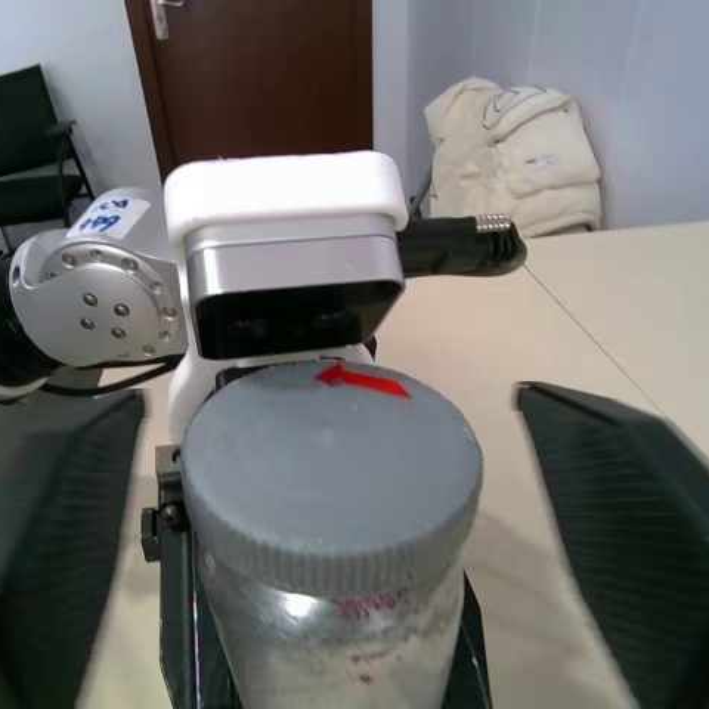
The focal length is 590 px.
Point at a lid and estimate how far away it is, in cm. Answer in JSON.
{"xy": [333, 476], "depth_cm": 7.6}
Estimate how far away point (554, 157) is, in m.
1.031
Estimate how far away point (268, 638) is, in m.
0.079
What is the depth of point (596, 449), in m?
0.079
